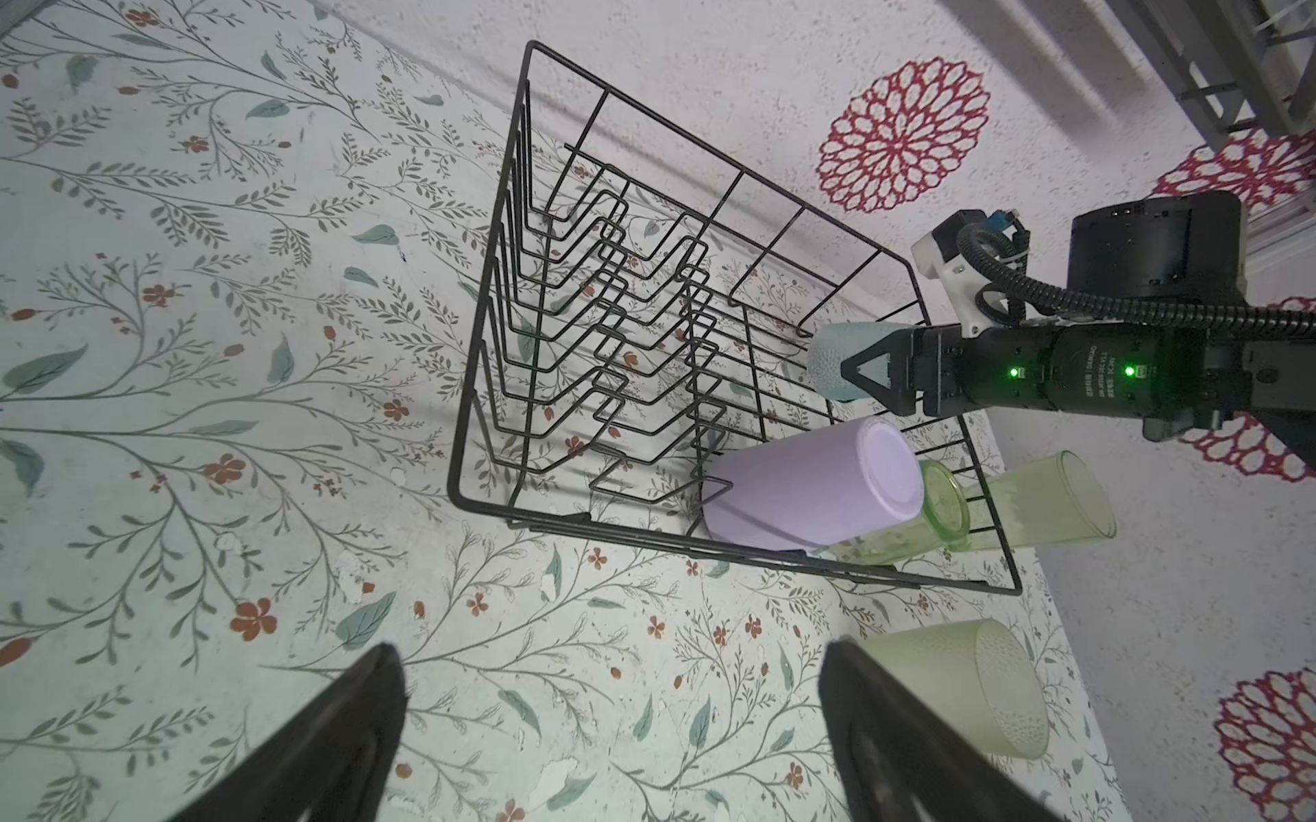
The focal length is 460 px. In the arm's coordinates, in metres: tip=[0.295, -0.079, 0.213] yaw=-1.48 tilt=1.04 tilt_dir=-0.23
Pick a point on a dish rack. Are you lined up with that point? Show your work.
Dish rack: at (605, 341)
Spot straight below the gripper: (439, 675)
Offset right in the picture ~ 0.100 m
Offset up in the picture ~ 0.244 m
Picture right, in the arm's axes = (cos(yaw), sin(yaw)) = (cos(-1.48), sin(-1.48)) = (0.091, -0.996)
Picture up, in the arm's axes = (-sin(yaw), cos(yaw)) = (0.996, 0.091)
Move = offset right * picture right + offset up * picture up = 0.100 * (0.091, -0.996) + 0.244 * (0.996, 0.091) = (0.252, -0.077) m
New position = tip + move = (0.295, -0.079) + (0.252, -0.077) = (0.547, -0.156) m
Length of the move = sqrt(0.252**2 + (-0.077)**2) = 0.264 m
Lined up (within 0.02 m)? 0.264 >= 0.02, so no
